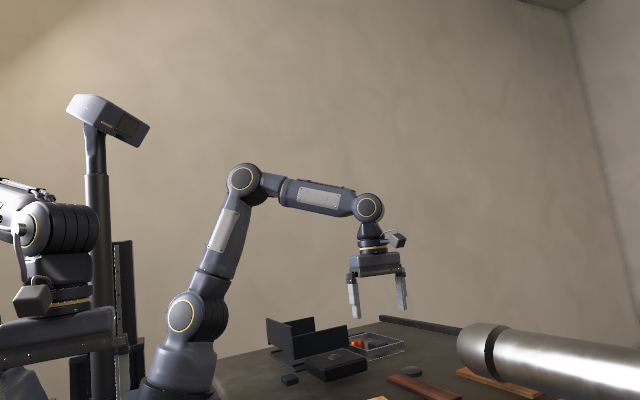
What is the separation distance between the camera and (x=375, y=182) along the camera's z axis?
7.777 feet

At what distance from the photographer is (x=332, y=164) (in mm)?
2262

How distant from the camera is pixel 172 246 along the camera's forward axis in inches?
71.00

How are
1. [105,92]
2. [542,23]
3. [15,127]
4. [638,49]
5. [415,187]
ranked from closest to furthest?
[15,127], [105,92], [415,187], [638,49], [542,23]

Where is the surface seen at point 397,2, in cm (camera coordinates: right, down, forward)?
(57.7, -147.1, 274.8)

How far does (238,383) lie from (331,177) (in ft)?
4.43

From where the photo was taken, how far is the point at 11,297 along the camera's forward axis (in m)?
1.52

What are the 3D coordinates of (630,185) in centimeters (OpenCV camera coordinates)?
(275.6, -12.9, 327.5)

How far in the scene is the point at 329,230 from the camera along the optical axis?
2172 millimetres

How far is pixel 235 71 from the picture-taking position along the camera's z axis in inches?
83.02

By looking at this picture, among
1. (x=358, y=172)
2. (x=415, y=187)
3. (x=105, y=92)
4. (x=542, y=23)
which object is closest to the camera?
(x=105, y=92)

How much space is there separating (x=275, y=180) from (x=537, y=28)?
368.2cm

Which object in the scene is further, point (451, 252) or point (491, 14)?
point (491, 14)

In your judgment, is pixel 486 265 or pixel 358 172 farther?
pixel 486 265

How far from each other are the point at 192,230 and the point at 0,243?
759mm

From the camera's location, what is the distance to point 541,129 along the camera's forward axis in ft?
10.47

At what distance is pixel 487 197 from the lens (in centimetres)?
276.7

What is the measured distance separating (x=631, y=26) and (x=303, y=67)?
303.1cm

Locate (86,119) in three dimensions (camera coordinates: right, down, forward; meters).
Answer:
(-0.527, -0.182, 0.832)

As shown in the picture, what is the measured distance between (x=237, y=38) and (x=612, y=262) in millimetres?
3594

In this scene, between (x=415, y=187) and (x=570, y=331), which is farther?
(x=570, y=331)

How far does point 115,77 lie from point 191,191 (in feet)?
2.21

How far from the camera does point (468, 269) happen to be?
2561mm
